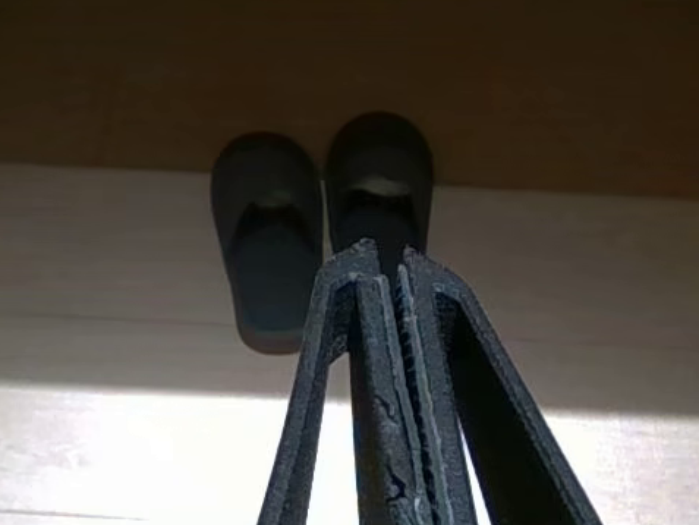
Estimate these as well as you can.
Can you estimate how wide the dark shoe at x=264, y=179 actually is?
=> 9.6 cm
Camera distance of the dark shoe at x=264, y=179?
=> 92.2 cm
